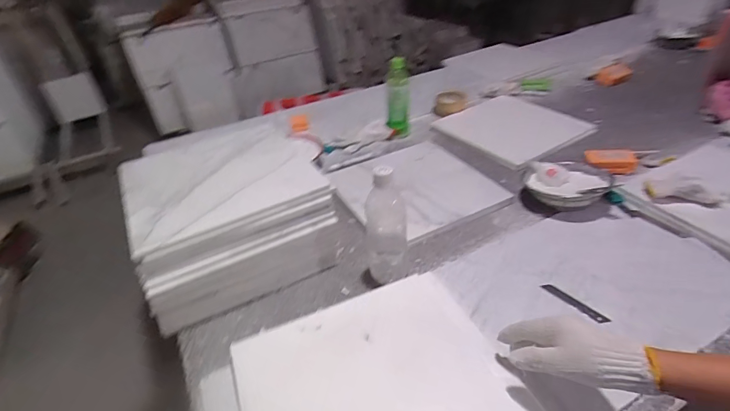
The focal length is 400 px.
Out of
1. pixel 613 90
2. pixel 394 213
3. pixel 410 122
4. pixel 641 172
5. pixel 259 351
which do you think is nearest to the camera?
pixel 259 351

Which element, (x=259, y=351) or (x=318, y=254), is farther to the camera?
(x=318, y=254)

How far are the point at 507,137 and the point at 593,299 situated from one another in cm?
60.0

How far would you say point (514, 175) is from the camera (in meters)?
0.90

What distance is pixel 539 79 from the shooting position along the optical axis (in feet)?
4.31

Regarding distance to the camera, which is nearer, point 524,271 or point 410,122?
point 524,271

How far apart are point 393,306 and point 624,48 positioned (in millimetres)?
1743

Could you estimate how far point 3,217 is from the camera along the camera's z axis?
2212 millimetres

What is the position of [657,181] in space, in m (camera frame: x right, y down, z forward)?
(0.557, -0.045, 0.761)

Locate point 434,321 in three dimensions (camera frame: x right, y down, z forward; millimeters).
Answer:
(102, 170, 585)

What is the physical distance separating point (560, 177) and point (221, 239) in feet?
2.16

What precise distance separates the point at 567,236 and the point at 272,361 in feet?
1.83

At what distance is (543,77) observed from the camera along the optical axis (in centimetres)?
133.0

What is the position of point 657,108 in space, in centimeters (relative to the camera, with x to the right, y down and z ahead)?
(84.0, -27.9, 115.0)

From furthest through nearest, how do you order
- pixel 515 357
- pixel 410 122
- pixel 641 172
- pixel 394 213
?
pixel 410 122, pixel 641 172, pixel 394 213, pixel 515 357

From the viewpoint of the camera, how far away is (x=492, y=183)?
87.4 centimetres

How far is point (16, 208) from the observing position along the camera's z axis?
88.96 inches

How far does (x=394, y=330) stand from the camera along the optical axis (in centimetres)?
57.6

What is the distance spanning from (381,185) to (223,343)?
12.75 inches

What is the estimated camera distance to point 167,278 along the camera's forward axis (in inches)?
22.71

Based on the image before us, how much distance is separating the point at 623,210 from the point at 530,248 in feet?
0.70

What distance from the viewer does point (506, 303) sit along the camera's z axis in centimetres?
60.9

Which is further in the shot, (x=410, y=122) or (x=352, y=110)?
(x=352, y=110)
